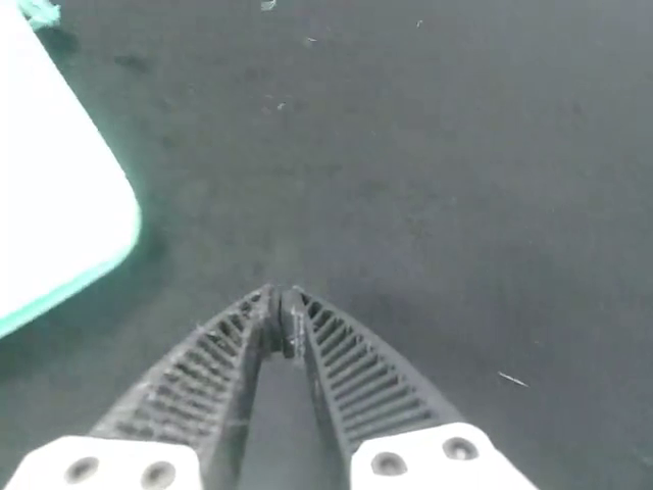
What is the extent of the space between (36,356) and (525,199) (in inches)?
8.00

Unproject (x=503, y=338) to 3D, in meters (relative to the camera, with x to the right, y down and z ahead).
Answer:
(0.067, 0.037, 0.182)

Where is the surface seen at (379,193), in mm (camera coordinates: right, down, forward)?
(20, -23, 199)

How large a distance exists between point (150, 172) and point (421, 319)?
0.405 ft

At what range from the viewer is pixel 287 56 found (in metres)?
0.222

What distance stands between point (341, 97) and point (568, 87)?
12.3 cm

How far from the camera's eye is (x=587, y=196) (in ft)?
0.708

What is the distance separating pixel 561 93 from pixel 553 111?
0.015 m

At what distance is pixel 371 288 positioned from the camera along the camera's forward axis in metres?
0.182

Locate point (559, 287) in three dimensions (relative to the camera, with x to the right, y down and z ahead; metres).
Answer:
(0.095, 0.018, 0.194)

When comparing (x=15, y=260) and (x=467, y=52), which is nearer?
(x=15, y=260)

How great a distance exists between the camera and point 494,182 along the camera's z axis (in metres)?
0.211

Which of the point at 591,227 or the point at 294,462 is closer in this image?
the point at 294,462

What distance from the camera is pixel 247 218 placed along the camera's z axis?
0.185 meters

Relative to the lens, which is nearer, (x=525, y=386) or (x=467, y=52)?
(x=525, y=386)

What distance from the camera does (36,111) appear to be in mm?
189

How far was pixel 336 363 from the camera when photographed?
99 millimetres

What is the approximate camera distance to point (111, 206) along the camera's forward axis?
17.7cm

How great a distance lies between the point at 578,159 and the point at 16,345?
0.247 m

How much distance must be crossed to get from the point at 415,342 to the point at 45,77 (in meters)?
0.189

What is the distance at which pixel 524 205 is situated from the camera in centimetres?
20.8
